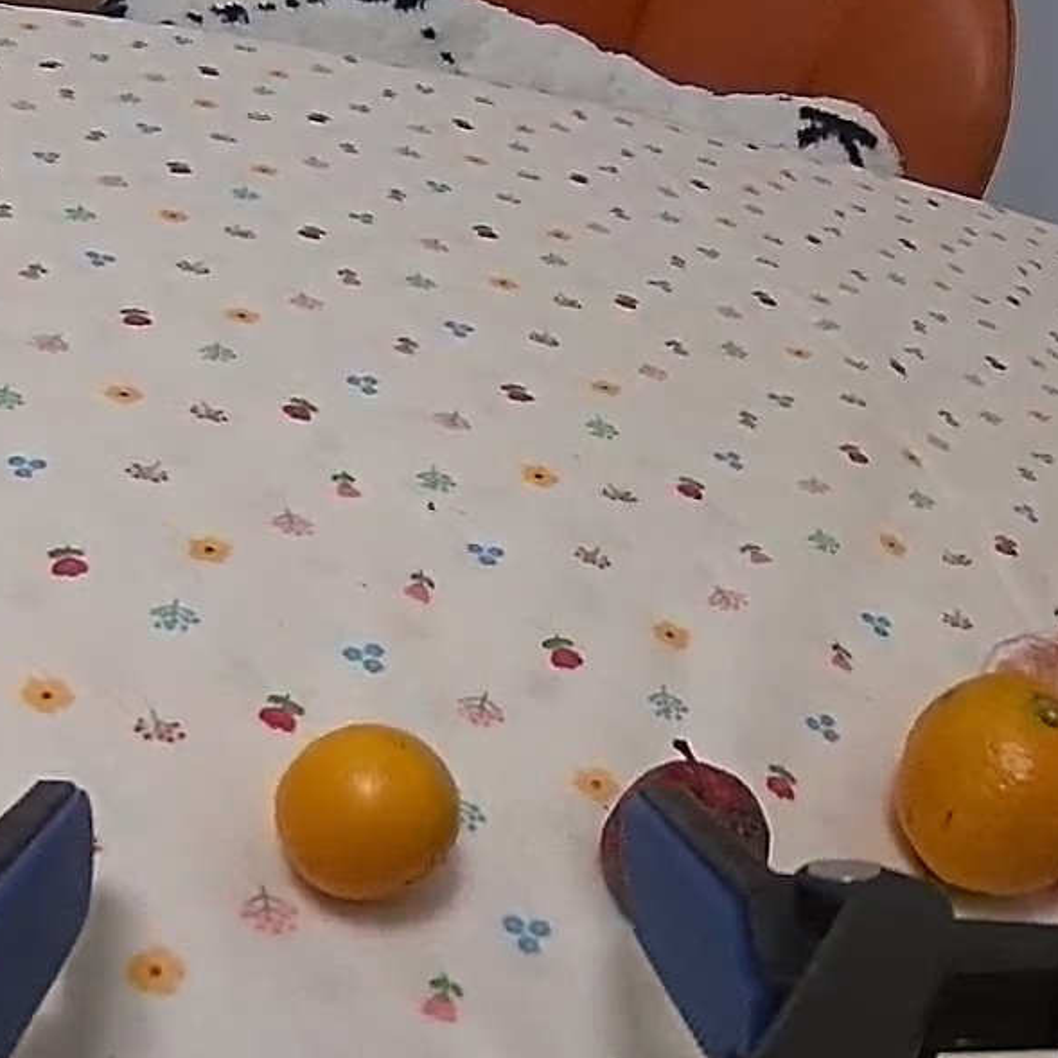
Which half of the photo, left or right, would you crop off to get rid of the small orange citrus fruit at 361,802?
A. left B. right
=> A. left
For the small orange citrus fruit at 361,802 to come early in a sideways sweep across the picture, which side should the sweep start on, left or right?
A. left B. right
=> A. left
